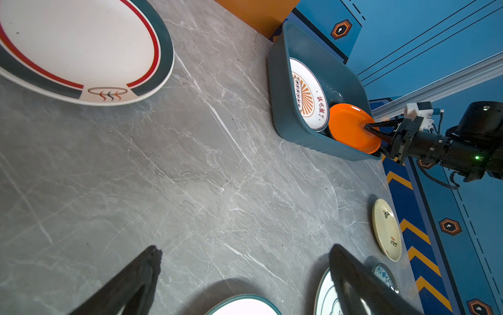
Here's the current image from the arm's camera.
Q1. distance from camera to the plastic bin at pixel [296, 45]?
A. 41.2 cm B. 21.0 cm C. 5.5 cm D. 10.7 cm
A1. A

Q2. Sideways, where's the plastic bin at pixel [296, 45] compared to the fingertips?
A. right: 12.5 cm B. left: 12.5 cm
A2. A

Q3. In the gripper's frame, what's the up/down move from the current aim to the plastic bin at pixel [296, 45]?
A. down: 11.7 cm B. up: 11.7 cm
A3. B

